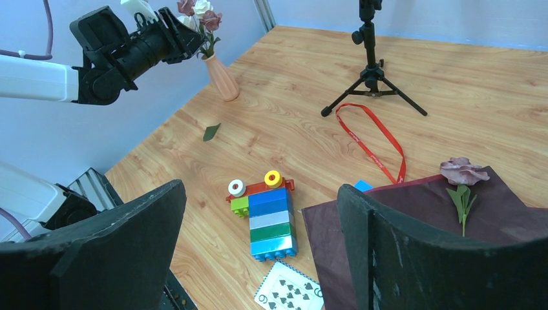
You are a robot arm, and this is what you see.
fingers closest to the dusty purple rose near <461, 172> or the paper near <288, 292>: The paper
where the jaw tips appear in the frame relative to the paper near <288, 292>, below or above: Above
